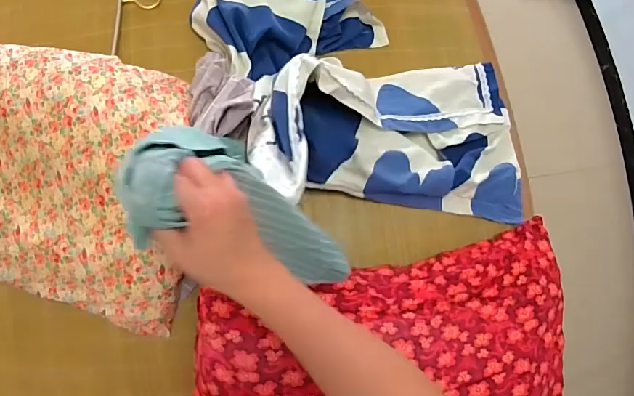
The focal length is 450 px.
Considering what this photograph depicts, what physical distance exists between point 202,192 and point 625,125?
1.918m

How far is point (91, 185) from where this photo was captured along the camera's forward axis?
22.27 inches

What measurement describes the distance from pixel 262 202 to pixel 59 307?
415mm

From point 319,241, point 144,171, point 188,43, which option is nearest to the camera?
point 144,171

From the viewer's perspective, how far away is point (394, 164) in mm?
713

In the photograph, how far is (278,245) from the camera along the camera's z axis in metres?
0.497

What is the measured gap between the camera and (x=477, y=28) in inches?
33.97

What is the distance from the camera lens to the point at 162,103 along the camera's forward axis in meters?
0.618

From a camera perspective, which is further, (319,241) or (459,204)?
(459,204)

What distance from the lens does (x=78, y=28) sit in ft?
2.293

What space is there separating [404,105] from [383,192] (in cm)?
15.7

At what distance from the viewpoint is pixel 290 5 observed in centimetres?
70.6

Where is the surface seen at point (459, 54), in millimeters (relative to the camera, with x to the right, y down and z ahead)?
(293, -283, 837)

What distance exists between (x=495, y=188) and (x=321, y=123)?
1.156 ft

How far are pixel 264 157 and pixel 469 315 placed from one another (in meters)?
0.386

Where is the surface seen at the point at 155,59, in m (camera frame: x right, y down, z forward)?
(-0.277, -0.240, 0.715)

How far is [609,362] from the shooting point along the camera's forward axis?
1654 millimetres

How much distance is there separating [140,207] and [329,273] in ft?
0.894

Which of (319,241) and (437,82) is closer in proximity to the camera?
(319,241)

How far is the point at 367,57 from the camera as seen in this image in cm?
78.0

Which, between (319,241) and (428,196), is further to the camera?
(428,196)

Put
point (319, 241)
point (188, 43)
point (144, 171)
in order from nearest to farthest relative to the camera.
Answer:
point (144, 171)
point (319, 241)
point (188, 43)

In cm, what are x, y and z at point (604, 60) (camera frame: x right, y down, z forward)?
(130.5, -58.3, 162.6)
